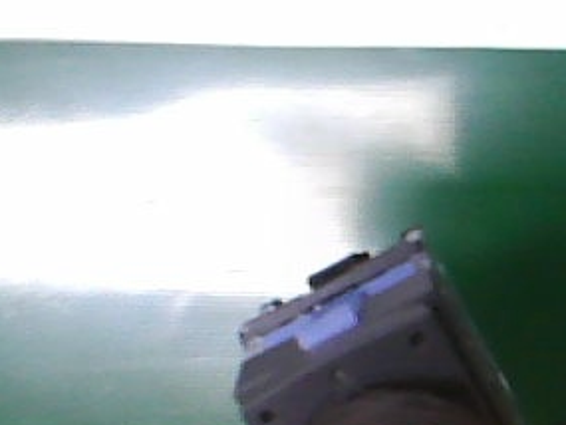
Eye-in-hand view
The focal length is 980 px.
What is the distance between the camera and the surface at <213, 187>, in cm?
21.1 cm.
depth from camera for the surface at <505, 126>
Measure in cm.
20.2 cm.
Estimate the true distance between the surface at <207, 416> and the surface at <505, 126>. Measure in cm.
8.8 cm.
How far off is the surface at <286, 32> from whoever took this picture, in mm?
281 mm.
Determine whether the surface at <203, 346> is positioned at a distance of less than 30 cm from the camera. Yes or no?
Yes.
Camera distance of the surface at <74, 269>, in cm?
21.5 cm.
